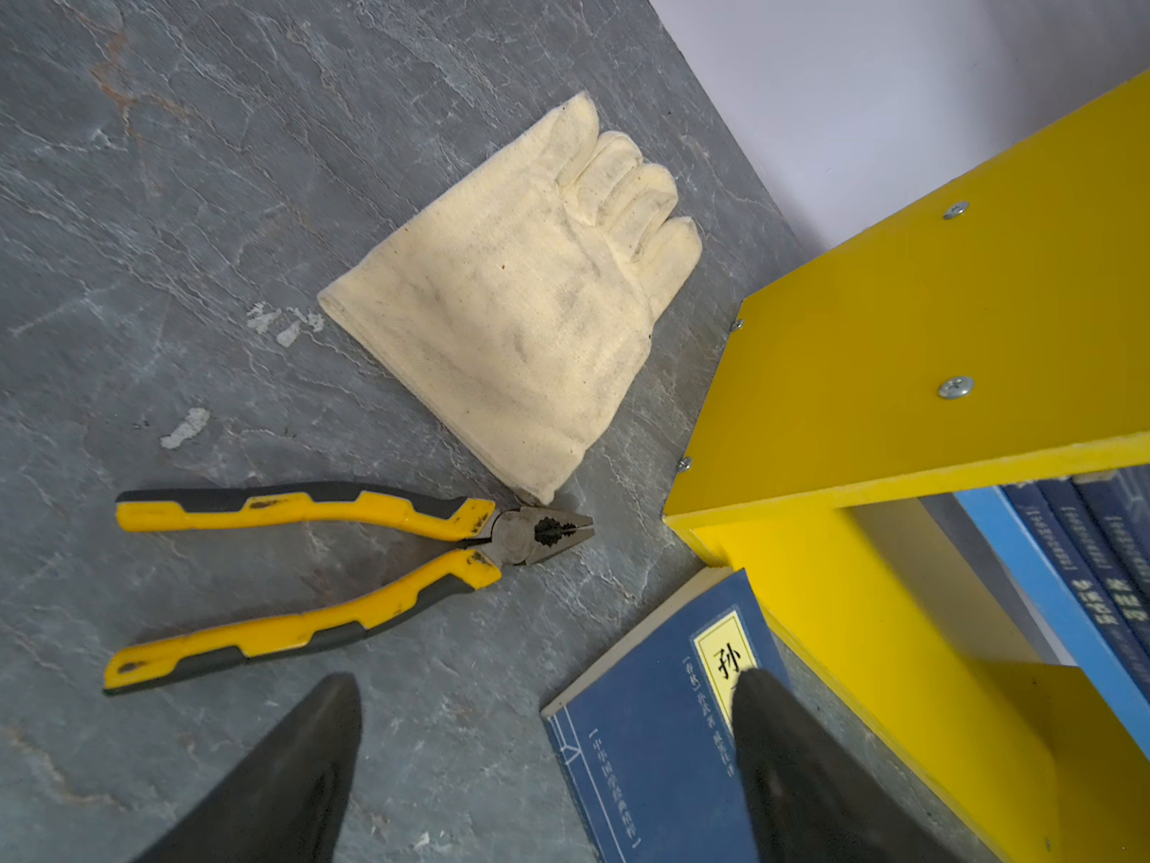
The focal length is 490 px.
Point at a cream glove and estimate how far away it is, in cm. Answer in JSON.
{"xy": [507, 300], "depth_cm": 25.0}
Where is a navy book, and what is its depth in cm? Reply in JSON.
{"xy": [637, 723], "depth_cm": 22.1}
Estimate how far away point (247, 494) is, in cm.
16.0
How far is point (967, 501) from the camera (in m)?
0.171
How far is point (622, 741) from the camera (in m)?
0.216
